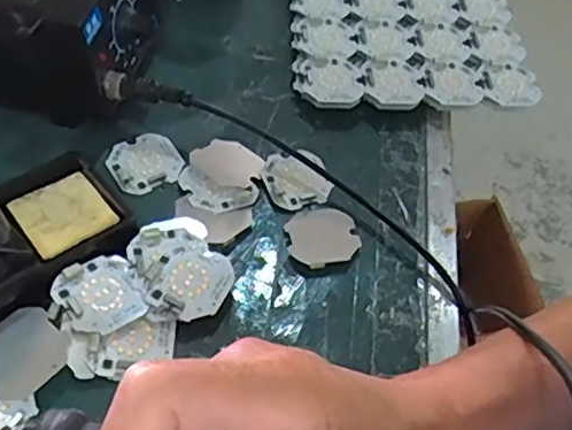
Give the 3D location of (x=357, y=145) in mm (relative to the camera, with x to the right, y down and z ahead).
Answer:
(54, -52, 478)

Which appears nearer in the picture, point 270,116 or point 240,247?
point 240,247

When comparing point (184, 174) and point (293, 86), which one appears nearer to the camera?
point (184, 174)

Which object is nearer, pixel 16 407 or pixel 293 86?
pixel 16 407

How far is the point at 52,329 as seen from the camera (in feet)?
1.174

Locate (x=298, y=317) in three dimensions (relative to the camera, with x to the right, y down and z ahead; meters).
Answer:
(0.007, 0.062, 0.384)

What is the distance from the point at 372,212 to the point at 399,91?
11.1 centimetres

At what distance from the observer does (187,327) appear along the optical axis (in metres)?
0.374

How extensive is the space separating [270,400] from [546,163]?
4.867 ft

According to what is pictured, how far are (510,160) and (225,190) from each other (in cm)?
119.7

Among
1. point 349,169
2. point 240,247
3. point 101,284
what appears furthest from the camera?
point 349,169

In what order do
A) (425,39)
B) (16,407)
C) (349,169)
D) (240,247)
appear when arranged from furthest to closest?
(425,39)
(349,169)
(240,247)
(16,407)

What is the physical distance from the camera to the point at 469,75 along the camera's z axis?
50.2 centimetres

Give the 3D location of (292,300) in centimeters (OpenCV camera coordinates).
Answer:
(0.4, 5.2, 38.9)

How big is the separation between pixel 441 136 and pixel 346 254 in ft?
0.455

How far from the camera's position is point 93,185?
0.415 metres

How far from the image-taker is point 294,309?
386 mm

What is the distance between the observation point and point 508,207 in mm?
1429

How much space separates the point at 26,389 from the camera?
1.123 feet

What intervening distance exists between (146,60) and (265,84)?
93mm

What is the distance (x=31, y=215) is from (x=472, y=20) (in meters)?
0.382

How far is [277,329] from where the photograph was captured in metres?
0.379

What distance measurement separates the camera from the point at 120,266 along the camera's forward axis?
38.3 cm
